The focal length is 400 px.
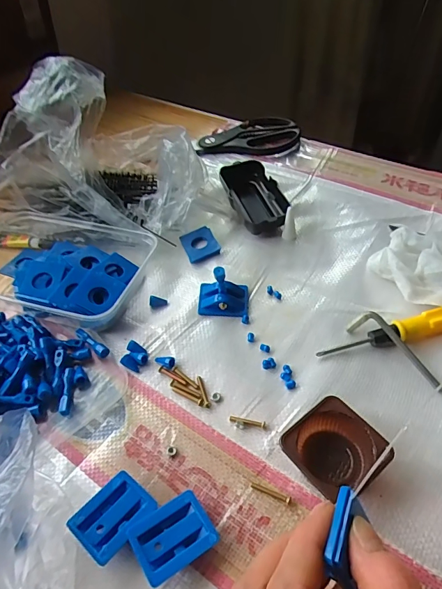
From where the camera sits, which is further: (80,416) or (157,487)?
(80,416)

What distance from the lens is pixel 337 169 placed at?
500mm

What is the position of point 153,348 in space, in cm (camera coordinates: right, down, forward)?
(-5.7, 4.6, 34.1)

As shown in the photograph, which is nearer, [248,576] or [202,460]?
[248,576]

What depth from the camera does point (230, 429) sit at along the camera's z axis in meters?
0.29

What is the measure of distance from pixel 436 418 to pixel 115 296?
0.27m

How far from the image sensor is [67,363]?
0.33 m

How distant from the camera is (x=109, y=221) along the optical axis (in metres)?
0.42

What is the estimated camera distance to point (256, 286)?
38.0 centimetres

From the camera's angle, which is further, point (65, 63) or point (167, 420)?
point (65, 63)

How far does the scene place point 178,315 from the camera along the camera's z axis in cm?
36.2

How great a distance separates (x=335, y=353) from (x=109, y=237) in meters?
0.24

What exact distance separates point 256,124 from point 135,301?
1.192 feet

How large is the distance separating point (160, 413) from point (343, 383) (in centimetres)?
14.0

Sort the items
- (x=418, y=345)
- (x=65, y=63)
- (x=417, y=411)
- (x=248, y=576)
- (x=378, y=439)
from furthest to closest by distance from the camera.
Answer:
(x=65, y=63), (x=418, y=345), (x=417, y=411), (x=378, y=439), (x=248, y=576)

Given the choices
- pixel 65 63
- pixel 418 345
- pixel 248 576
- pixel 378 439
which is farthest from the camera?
pixel 65 63

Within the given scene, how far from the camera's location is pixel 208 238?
42.3cm

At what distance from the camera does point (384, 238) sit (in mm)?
405

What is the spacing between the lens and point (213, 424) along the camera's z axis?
29.3cm

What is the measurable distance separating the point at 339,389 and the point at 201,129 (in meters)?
0.45

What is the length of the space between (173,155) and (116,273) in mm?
136

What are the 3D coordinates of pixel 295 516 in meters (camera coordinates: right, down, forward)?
(0.046, 0.138, 0.250)

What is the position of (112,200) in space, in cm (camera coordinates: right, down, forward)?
(-10.9, -9.4, 40.5)
